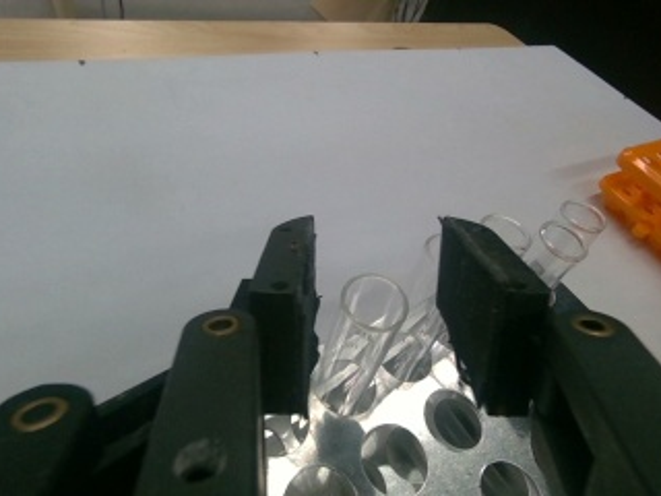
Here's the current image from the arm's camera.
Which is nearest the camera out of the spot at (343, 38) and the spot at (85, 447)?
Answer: The spot at (85, 447)
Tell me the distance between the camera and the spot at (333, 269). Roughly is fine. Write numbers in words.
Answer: Two hundred fifty-four millimetres
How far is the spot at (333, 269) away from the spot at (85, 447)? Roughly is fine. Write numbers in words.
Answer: Two hundred two millimetres
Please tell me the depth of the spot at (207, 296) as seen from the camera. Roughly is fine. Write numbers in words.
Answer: Two hundred twenty-two millimetres
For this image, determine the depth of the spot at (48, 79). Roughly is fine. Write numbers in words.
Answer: Two hundred ninety-nine millimetres
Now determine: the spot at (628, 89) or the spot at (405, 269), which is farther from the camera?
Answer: The spot at (628, 89)
